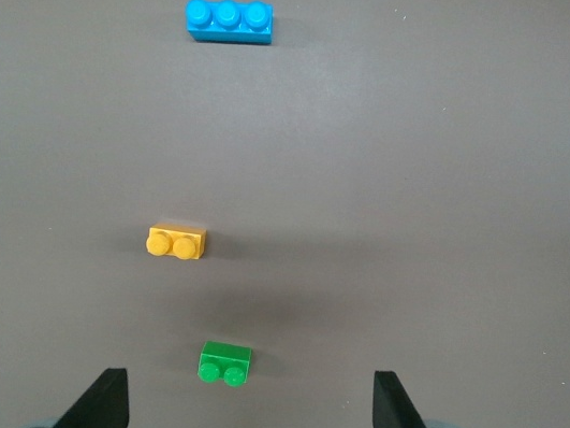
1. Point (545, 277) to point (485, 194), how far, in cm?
14.4 cm
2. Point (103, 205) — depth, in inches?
20.8 in
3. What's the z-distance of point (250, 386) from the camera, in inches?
22.4 in
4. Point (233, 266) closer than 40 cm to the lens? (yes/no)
no
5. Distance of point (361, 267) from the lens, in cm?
54.6 cm
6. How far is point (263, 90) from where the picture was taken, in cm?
51.2 cm
